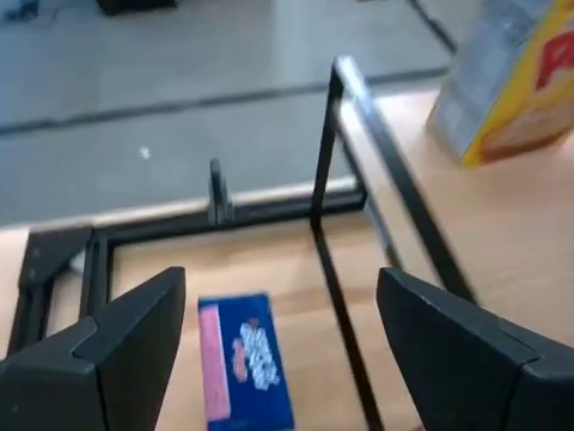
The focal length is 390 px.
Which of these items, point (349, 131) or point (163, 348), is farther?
point (349, 131)

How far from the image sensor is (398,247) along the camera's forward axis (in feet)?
0.69

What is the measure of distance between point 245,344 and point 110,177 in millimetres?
1511

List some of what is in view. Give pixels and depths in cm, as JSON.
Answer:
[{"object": "small blue box", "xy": [248, 358], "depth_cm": 19.6}]

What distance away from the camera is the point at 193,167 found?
62.14 inches

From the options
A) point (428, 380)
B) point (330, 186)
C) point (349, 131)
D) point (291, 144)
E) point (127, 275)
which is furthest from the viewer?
point (291, 144)

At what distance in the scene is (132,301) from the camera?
0.08 meters

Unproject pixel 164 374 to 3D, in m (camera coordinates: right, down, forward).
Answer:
(-0.028, 0.037, 0.086)

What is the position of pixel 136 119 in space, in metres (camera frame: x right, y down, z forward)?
(-0.693, -0.444, 1.732)

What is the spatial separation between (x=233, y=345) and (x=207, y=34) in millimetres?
2297

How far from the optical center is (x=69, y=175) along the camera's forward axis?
1.52 metres

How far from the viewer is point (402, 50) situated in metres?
2.13

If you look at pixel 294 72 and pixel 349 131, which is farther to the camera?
pixel 294 72

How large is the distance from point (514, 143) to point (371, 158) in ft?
0.26

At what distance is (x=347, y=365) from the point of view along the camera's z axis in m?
0.32

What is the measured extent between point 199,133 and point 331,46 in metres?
0.95

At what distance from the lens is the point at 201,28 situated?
7.230 feet

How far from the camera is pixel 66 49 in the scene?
6.699 ft
